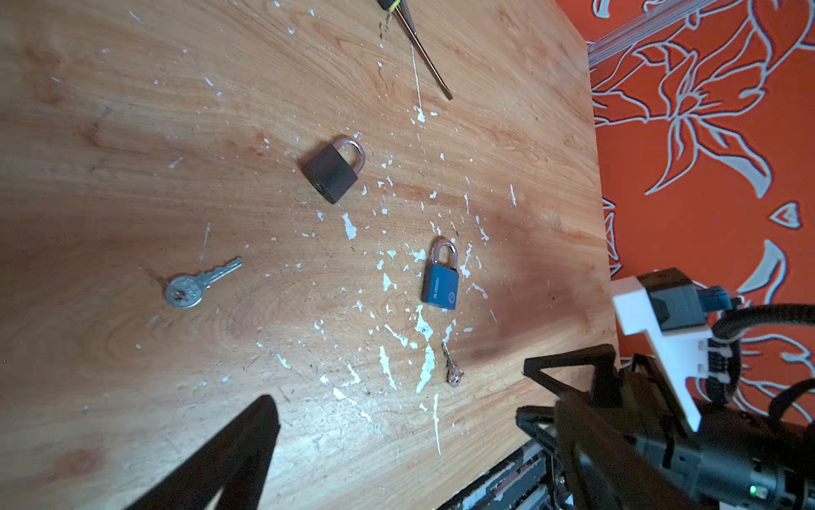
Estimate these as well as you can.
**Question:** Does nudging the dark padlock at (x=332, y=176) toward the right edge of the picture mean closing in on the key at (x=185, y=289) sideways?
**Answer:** no

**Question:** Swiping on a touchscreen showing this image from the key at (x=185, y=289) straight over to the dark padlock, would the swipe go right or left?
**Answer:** right

